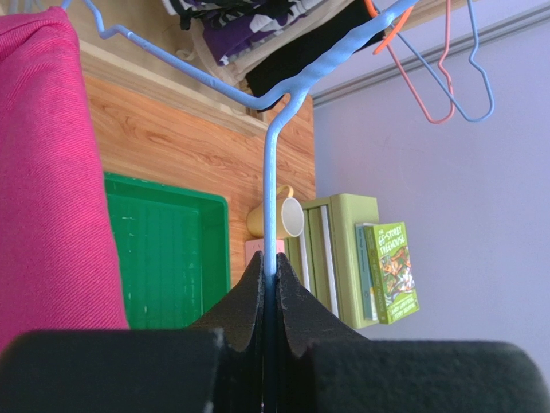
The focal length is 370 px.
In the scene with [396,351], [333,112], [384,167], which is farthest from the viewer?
[333,112]

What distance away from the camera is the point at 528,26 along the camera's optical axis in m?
0.85

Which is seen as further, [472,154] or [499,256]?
[472,154]

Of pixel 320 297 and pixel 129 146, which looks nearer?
pixel 129 146

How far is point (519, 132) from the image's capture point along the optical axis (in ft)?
2.67

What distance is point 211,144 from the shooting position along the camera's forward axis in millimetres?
749

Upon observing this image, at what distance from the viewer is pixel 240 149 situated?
820 mm

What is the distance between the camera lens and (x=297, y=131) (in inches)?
40.71

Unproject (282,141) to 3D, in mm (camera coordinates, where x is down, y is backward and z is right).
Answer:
(-168, -965, 18)

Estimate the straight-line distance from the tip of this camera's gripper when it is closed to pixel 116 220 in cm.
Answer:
46.6

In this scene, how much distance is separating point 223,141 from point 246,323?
0.73 metres

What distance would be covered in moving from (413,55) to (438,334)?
27.74 inches

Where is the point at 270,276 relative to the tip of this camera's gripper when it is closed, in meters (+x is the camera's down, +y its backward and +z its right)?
(0.001, 0.036, 0.000)

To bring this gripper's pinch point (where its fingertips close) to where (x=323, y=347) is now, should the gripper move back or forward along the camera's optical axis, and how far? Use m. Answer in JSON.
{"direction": "back", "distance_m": 0.116}

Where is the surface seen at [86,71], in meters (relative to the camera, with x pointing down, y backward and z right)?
(-0.200, -0.551, -0.282)

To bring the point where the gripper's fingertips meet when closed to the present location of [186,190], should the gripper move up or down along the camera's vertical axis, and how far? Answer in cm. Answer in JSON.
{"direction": "up", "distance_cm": 4.6}

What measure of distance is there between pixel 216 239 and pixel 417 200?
1.767 ft

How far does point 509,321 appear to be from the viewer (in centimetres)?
76.0

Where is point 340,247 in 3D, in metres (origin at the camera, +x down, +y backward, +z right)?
(0.085, -0.773, 0.135)

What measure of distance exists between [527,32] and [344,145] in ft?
1.63

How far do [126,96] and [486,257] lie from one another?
789 mm

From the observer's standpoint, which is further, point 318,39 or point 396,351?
point 318,39

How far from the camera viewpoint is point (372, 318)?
2.447 ft

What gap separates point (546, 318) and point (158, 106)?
841 millimetres

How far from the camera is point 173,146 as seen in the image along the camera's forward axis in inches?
26.34

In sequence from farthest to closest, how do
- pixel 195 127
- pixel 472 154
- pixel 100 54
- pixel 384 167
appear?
1. pixel 384 167
2. pixel 472 154
3. pixel 195 127
4. pixel 100 54

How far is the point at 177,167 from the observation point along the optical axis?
2.193 ft
